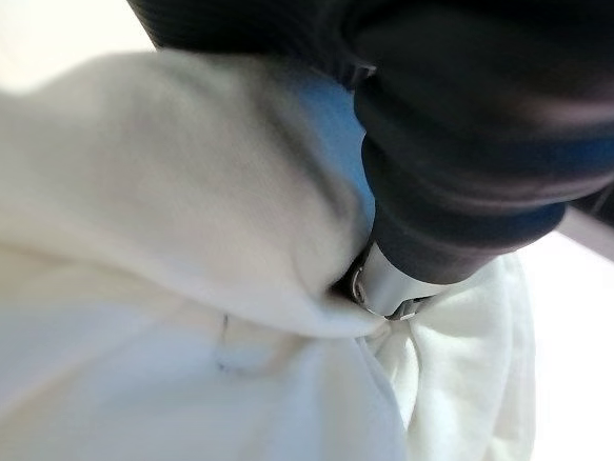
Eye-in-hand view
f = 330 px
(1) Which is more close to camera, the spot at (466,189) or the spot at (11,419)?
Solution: The spot at (466,189) is the nearer one.
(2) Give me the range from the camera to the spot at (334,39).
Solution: About 7.0 cm from the camera.
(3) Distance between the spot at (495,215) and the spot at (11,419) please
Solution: roughly 15.7 cm
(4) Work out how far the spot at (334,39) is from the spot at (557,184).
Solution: That's roughly 5.4 cm.
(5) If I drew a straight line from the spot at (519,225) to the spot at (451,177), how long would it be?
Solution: 3.1 cm or so.
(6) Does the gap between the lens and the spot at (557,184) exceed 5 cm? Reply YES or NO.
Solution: YES
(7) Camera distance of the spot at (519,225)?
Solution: 8.5 cm, roughly.
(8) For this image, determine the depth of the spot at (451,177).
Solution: Roughly 6.9 cm from the viewpoint.
